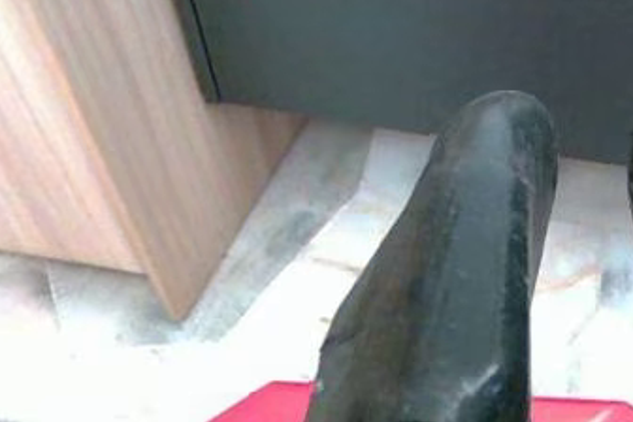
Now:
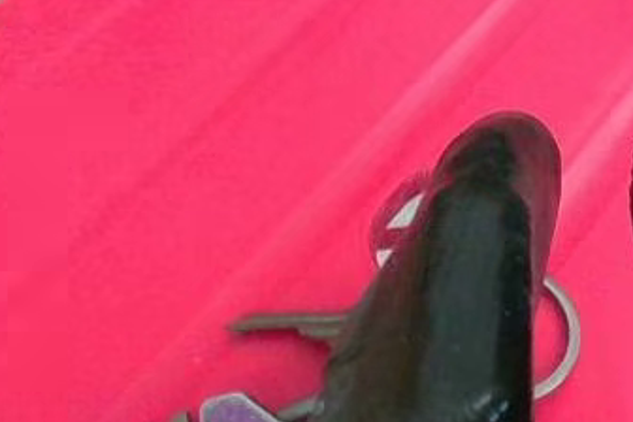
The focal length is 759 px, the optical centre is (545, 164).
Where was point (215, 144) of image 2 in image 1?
out of view
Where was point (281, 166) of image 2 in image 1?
out of view
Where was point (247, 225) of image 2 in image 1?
out of view
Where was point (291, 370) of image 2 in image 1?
out of view
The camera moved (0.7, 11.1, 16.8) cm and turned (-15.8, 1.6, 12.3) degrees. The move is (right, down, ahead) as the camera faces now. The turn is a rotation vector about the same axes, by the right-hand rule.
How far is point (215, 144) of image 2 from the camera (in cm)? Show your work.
Same point in image 1: out of view, so can't triangulate
Depth: about 20.4 cm
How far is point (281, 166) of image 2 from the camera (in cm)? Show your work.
Same point in image 1: out of view, so can't triangulate
Depth: about 19.9 cm
